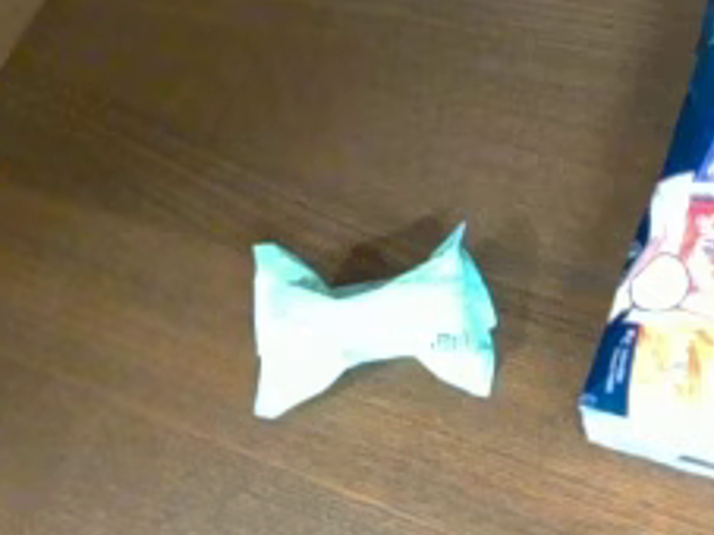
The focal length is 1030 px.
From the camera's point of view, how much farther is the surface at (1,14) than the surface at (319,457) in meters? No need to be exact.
Approx. 0.19 meters
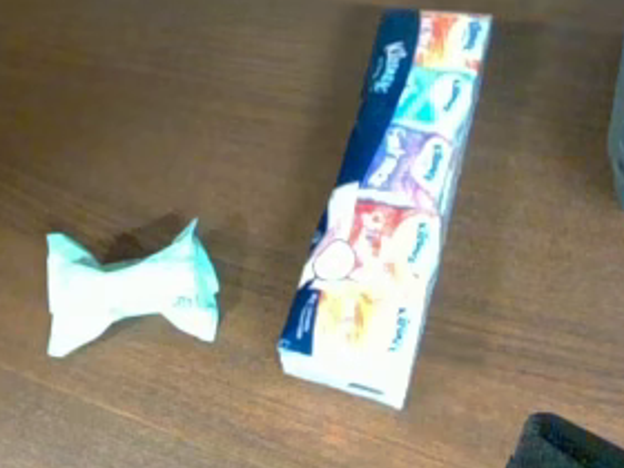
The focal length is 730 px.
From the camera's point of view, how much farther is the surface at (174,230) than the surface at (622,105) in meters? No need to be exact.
Approx. 0.09 meters
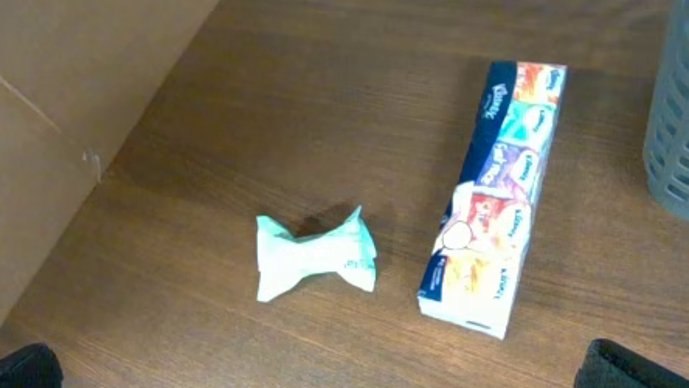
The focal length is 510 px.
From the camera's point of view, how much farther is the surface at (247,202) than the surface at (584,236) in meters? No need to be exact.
Approx. 0.11 meters
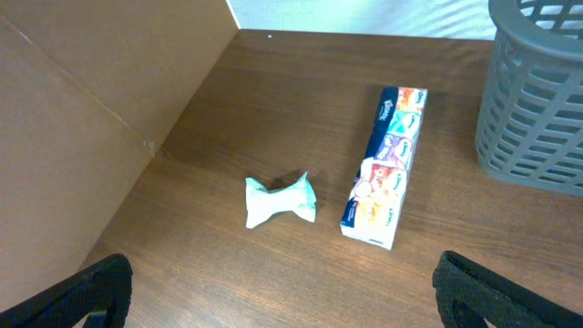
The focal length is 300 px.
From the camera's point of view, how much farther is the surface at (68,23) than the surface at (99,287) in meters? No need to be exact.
Approx. 0.38 meters
